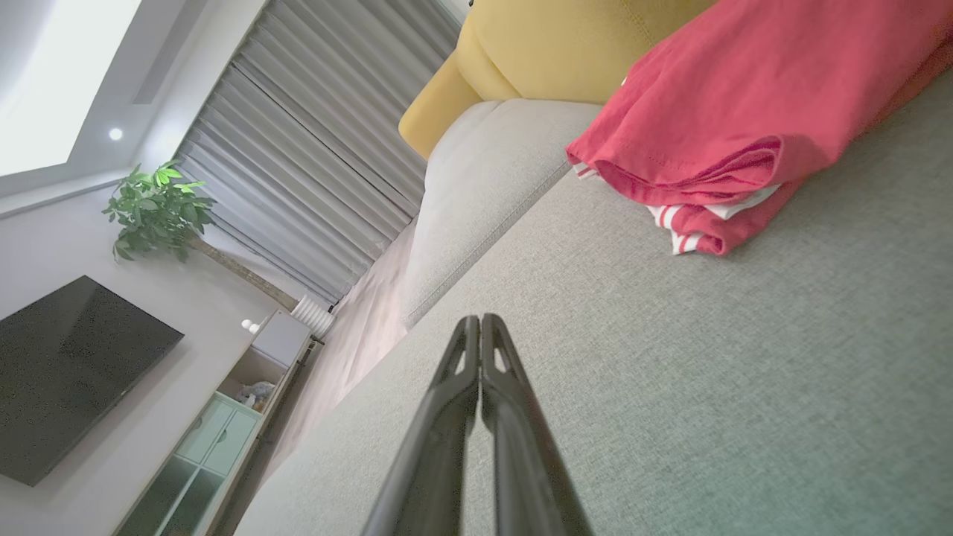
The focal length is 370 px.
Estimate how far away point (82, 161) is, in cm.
269.8
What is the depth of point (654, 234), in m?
0.229
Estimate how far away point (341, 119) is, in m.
3.283
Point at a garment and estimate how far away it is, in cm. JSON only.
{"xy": [742, 105], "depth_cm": 18.7}
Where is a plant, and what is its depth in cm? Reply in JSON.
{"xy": [157, 207], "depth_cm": 264.1}
